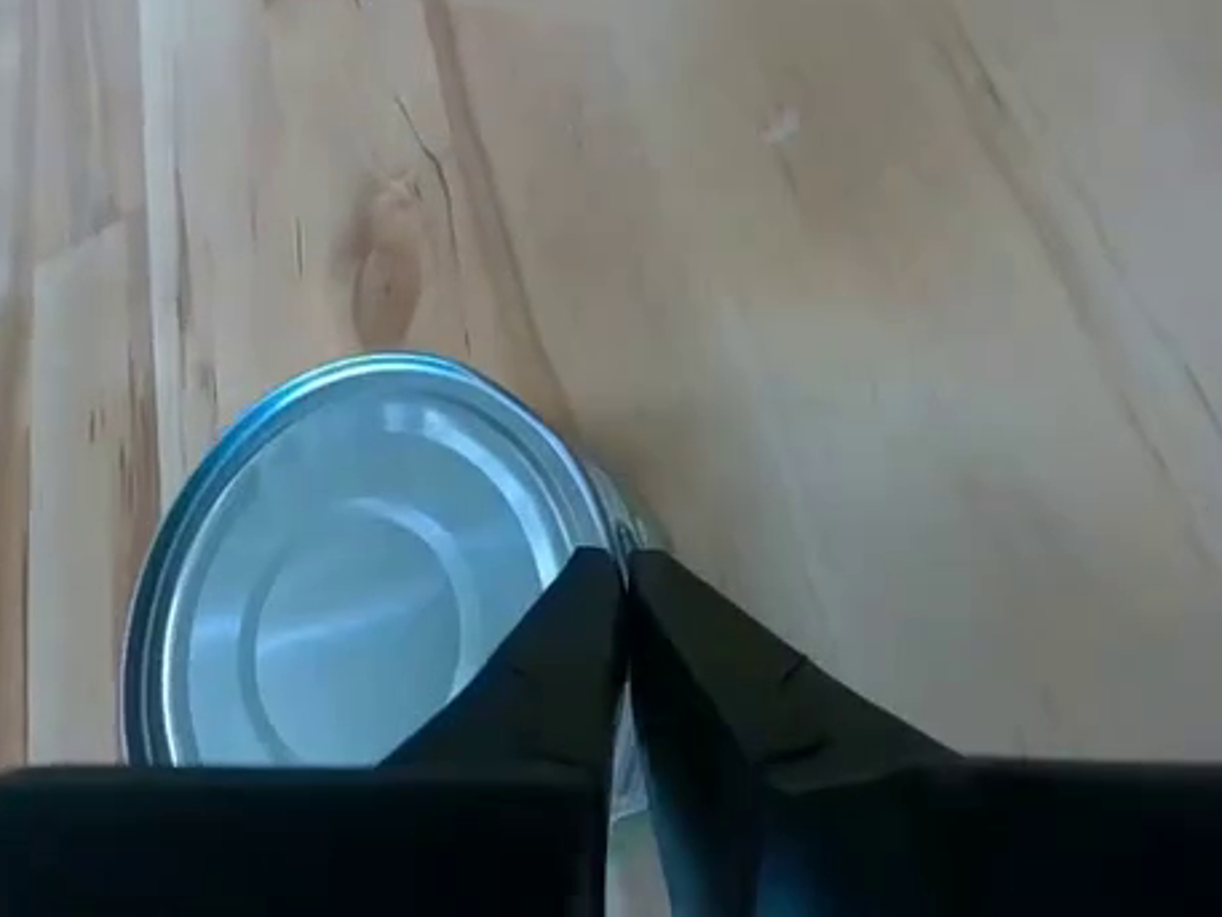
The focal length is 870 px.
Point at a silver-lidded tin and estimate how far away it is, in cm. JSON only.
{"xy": [386, 511], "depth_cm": 12.9}
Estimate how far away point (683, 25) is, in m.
0.15
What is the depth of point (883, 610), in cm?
11.6
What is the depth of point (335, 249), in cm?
17.4
